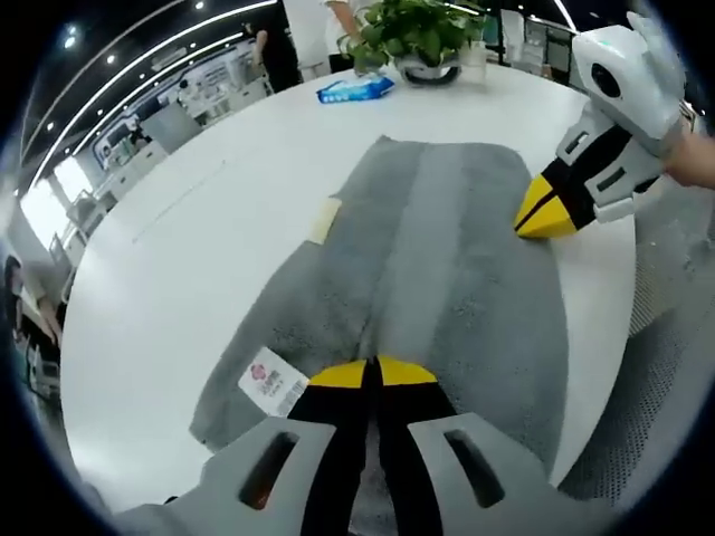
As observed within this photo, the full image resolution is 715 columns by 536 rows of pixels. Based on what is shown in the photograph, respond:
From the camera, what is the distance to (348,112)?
39.5cm

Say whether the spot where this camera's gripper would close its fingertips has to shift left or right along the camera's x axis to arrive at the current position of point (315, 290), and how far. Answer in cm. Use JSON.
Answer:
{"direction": "left", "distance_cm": 2.8}

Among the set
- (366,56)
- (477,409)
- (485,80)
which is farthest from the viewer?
(485,80)

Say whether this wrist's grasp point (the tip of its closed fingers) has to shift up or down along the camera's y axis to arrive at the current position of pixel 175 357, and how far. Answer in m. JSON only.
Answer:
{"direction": "down", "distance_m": 0.031}

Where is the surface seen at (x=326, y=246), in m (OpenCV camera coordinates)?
(-0.028, -0.010, 0.164)

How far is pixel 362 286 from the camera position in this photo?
0.145m

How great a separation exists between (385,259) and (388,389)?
9.1cm

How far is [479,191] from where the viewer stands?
18.3cm

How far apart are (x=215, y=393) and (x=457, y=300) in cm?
16.0

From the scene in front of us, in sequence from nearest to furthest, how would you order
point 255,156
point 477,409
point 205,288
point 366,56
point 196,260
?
point 477,409 → point 205,288 → point 196,260 → point 255,156 → point 366,56

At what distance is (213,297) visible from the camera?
0.169 meters

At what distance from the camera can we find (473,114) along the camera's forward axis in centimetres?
33.0

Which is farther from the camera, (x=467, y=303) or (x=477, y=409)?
(x=467, y=303)

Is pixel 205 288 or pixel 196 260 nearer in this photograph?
pixel 205 288

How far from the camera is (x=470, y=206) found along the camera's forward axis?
17.4 centimetres

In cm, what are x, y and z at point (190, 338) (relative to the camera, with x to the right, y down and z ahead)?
(-14.4, 6.5, 14.7)

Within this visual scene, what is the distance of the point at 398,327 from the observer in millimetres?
127

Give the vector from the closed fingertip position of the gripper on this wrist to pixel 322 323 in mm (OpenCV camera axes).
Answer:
(-22, -15, 4)

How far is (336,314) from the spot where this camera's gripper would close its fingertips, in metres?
0.025

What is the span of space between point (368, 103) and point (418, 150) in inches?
11.23

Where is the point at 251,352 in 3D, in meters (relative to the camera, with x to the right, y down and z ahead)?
(-0.065, 0.052, 0.116)

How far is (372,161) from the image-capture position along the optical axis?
22.7cm

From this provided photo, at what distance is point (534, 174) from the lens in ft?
0.684

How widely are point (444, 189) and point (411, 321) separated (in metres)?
0.120

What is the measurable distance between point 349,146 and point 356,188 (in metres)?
0.123

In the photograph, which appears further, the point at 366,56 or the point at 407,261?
the point at 366,56

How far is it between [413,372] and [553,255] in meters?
0.146
